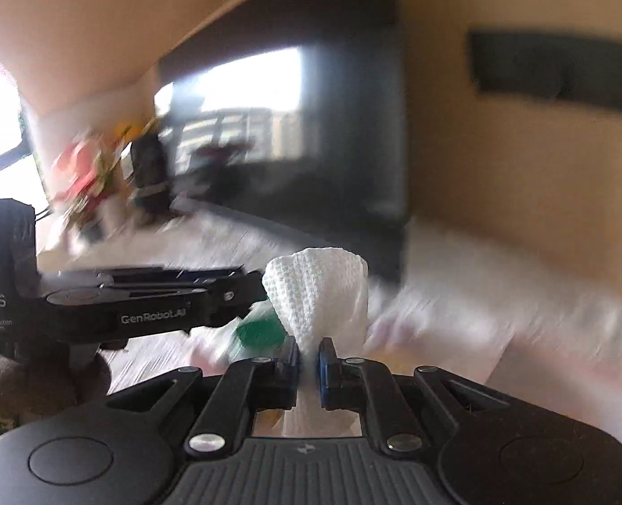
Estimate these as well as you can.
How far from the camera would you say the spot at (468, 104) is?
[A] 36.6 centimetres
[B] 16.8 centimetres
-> [A] 36.6 centimetres
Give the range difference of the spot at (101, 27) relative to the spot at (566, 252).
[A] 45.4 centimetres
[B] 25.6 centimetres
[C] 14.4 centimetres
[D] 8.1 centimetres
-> [B] 25.6 centimetres
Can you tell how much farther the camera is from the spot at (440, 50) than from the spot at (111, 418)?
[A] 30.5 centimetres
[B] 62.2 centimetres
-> [A] 30.5 centimetres
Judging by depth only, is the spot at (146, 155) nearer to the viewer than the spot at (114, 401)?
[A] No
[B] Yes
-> [A] No
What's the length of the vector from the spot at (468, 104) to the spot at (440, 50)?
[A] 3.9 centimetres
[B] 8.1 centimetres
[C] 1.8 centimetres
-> [B] 8.1 centimetres
